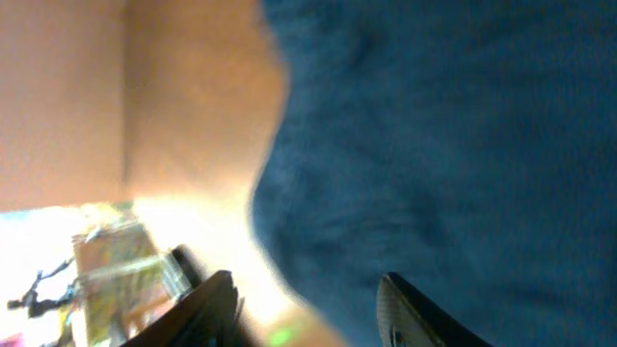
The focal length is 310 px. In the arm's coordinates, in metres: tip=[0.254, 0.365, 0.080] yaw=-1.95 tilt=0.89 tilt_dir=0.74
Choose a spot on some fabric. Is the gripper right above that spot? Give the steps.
Fabric: pixel (438, 181)
Spot straight below the gripper: (439, 233)
Error right in the image ≈ -0.001 m
Error up in the image ≈ 0.025 m
Image right, in the arm's axes = (cos(yaw), sin(yaw)) = (cos(-1.95), sin(-1.95)) = (-0.370, -0.929)
Image up, in the arm's axes = (-sin(yaw), cos(yaw)) = (0.929, -0.370)
Move = error right * image right + error up * image up = -0.001 * (-0.370, -0.929) + 0.025 * (0.929, -0.370) = (0.024, -0.008) m
Target = tip + move = (0.254, 0.365) + (0.024, -0.008) = (0.278, 0.357) m
Distance to move = sqrt(0.024^2 + (-0.008)^2) = 0.025 m
Lined up (within 0.02 m)? 0.025 >= 0.02, so no
